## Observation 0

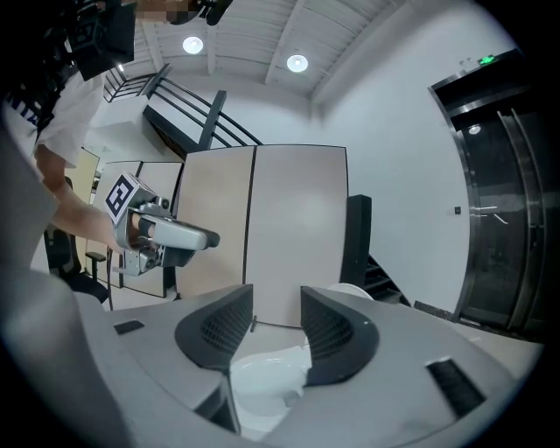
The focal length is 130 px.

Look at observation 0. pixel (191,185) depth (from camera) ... 1.3 metres
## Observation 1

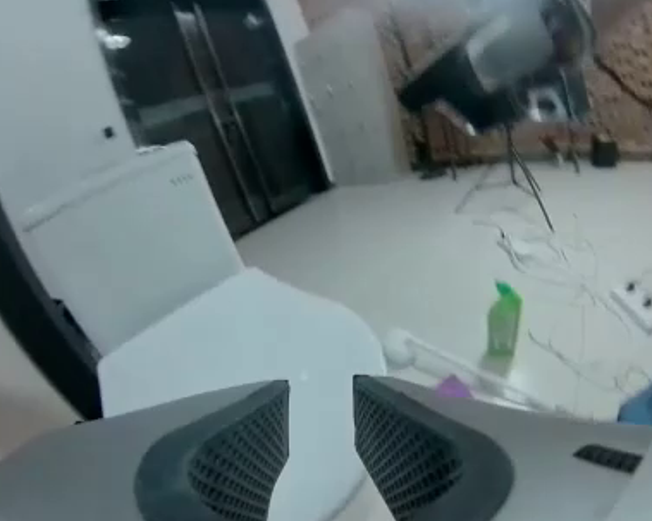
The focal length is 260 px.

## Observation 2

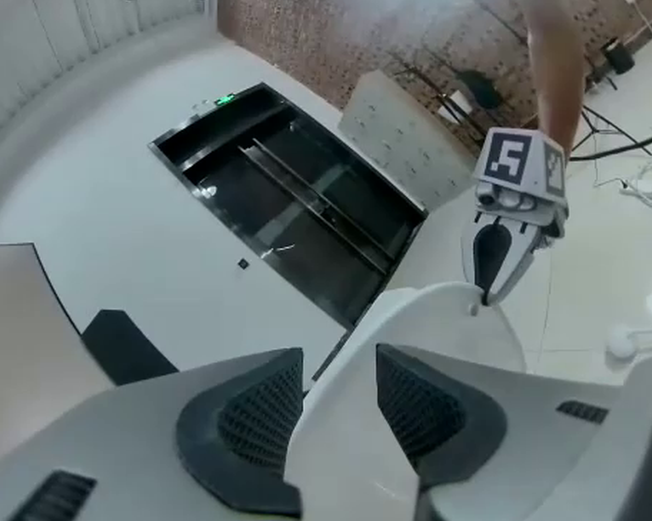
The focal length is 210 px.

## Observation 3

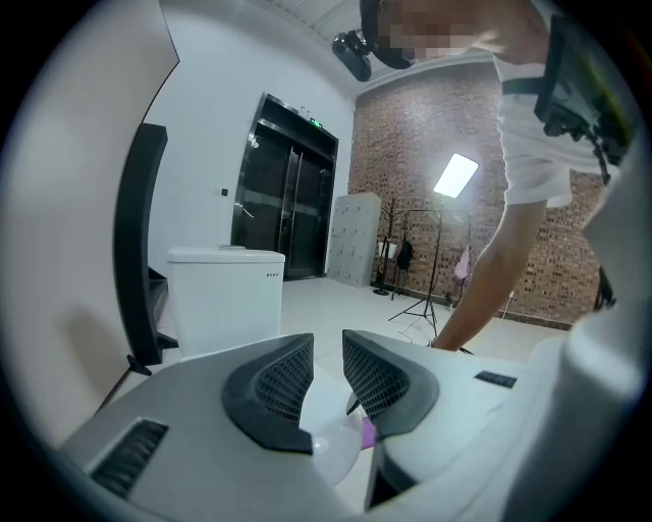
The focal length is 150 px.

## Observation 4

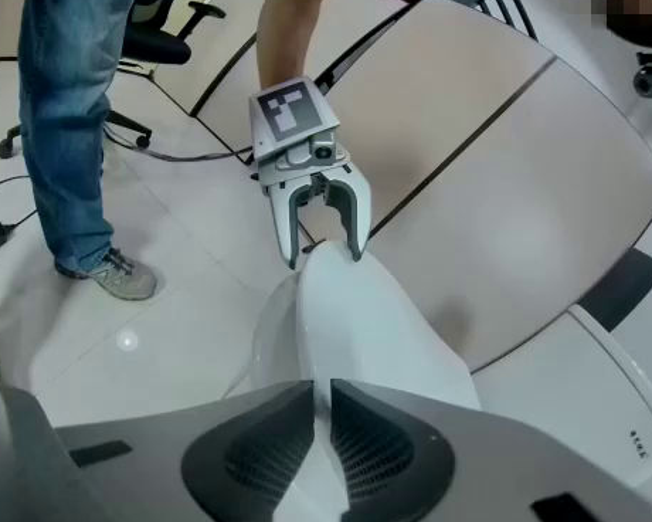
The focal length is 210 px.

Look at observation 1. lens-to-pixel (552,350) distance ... 0.6 metres
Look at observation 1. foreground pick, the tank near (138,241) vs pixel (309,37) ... the tank near (138,241)
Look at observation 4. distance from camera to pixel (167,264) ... 0.6 metres
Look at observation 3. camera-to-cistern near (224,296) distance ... 0.4 metres
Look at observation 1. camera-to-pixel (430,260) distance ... 1.2 metres
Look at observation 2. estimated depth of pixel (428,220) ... 2.8 metres
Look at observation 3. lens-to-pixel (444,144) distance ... 2.0 metres
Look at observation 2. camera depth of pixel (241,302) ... 2.0 metres
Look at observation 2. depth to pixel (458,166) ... 2.1 metres
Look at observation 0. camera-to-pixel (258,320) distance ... 1.2 metres
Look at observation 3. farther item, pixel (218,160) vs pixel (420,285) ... pixel (420,285)
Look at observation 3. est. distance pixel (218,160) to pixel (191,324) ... 2.3 metres
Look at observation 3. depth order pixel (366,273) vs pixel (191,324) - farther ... pixel (366,273)
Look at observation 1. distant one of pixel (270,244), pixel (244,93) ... pixel (244,93)
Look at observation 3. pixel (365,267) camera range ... 2.9 metres
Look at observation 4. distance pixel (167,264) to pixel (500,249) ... 1.3 metres
